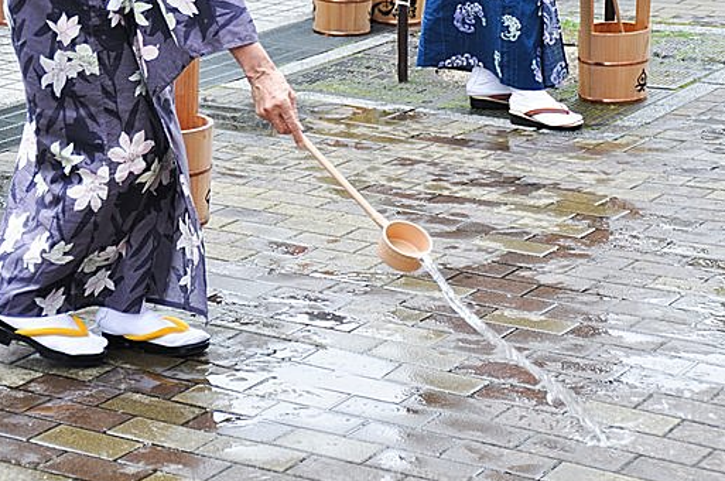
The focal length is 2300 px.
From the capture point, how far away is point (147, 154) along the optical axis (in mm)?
6446

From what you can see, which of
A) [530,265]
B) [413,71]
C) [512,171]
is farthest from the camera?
[413,71]

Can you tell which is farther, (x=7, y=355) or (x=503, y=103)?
(x=503, y=103)

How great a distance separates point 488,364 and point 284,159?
11.8 feet

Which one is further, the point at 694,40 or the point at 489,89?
the point at 694,40

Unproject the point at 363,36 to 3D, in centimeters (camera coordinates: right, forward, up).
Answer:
(1, 1408, 125)

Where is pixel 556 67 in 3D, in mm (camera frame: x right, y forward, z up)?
(940, 11157, 841)

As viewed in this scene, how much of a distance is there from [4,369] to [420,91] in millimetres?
5691

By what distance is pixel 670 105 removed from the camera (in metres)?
11.4

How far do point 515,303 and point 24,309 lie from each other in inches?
67.0

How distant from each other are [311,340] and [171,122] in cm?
89

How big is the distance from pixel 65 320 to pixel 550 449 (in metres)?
1.63

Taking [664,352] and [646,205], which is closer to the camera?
[664,352]

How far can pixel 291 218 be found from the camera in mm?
8862

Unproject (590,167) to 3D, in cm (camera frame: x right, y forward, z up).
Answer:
(98, 987, 31)

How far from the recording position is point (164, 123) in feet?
21.1

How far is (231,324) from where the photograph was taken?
7.20 meters

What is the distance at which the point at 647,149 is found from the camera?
33.8 feet

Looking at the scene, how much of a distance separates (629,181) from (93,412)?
3855mm

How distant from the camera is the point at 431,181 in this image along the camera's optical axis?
31.5ft

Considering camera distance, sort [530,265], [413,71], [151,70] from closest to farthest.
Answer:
1. [151,70]
2. [530,265]
3. [413,71]

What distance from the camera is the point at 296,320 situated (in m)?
7.25

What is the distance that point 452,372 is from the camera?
6.62 meters
